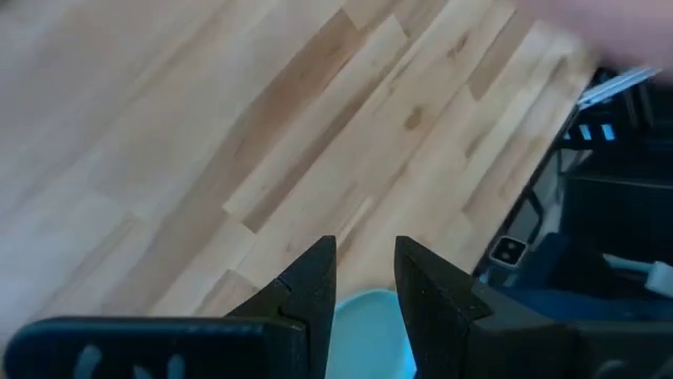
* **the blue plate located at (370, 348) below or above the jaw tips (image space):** Below
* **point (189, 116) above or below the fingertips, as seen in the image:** Above
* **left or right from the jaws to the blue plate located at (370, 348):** Right
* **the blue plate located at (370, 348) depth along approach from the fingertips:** 24 cm
